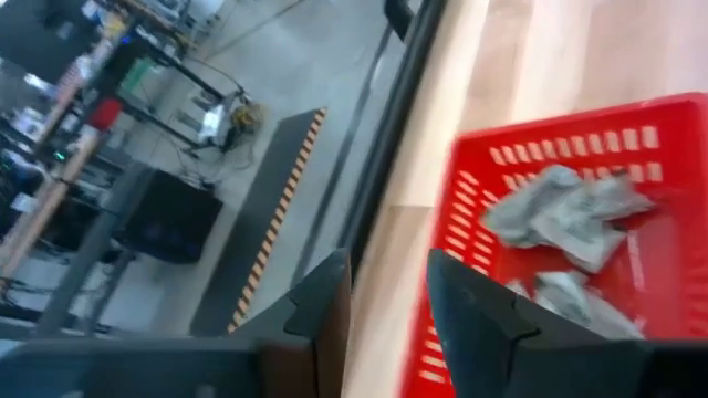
Compute the x-y correction (gripper frame, no approach) needed to point the gripper at the red basket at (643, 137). Use m. Use a full sentence. 0.121 meters to the right and 0.028 meters up should do it.
Still short of the red basket after the jaws advance 0.1 meters straight ahead? Write 1 for yes and 0 for no. 0
